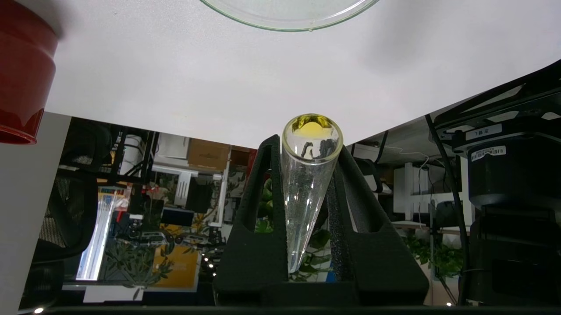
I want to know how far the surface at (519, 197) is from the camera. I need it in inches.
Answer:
11.3
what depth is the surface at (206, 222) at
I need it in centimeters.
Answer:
306.5
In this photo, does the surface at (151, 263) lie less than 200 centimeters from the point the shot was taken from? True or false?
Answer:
False
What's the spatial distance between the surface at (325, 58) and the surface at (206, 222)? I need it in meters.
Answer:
3.061
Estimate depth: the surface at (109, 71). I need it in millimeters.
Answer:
289
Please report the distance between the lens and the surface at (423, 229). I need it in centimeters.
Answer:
311.9
